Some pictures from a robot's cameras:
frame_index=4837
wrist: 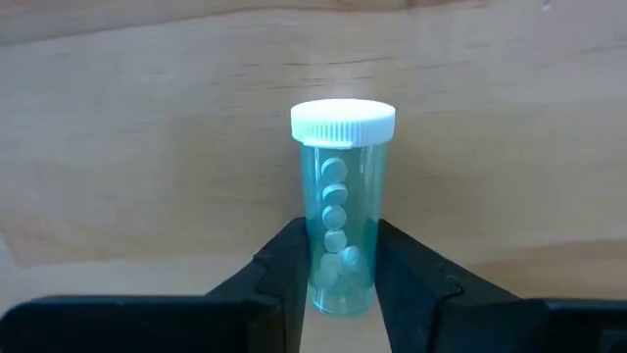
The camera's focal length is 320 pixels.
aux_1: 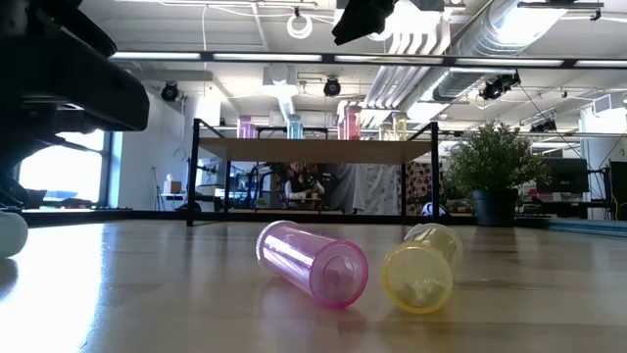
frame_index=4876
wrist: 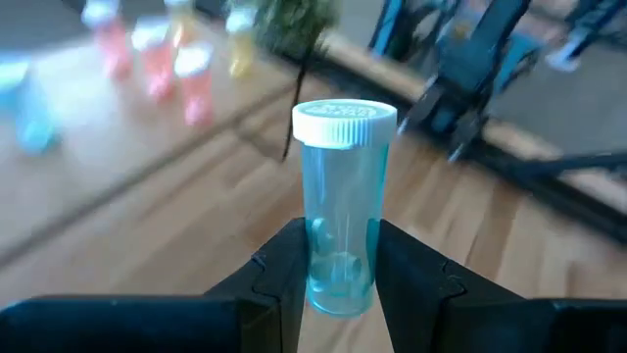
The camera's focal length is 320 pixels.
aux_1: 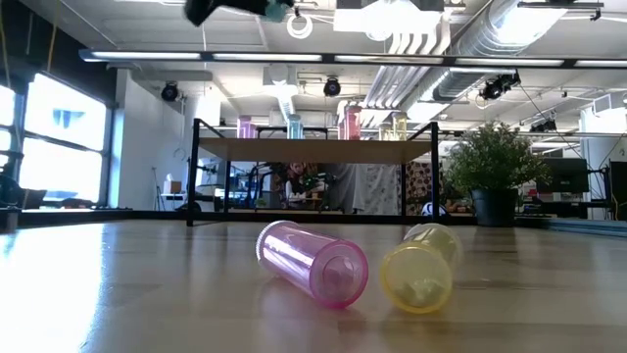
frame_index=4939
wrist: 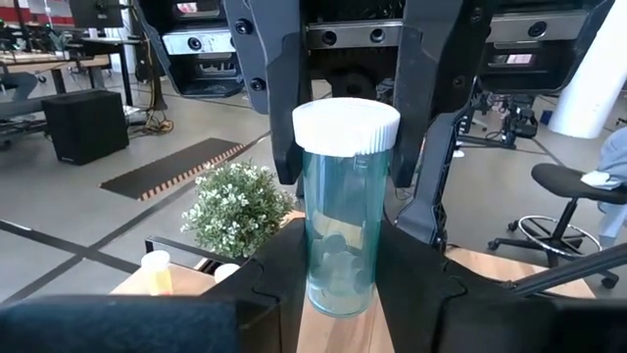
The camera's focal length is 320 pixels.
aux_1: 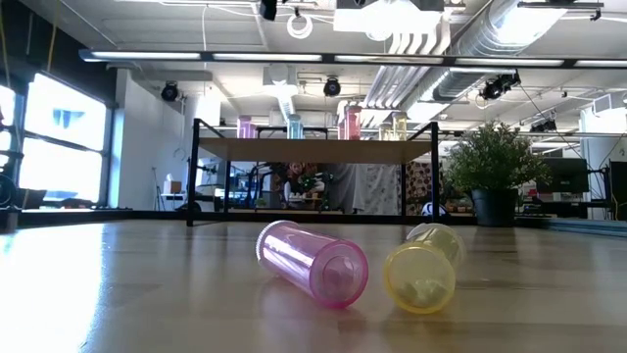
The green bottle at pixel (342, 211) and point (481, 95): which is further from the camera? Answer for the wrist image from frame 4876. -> Point (481, 95)
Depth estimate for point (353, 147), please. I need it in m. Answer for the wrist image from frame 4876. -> 0.078 meters
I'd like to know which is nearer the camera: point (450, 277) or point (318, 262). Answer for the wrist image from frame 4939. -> Point (450, 277)
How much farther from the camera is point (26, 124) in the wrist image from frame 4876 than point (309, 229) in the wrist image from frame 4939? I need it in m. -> 0.138 meters
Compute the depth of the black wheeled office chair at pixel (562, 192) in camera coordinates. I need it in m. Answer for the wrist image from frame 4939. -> 1.663 meters
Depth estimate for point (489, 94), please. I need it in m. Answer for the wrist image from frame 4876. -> 0.508 meters
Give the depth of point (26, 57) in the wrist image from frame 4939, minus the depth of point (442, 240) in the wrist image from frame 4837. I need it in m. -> 2.586 meters
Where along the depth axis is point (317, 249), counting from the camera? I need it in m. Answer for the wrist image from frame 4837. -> 0.093 meters
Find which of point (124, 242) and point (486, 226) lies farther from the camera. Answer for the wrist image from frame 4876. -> Point (486, 226)
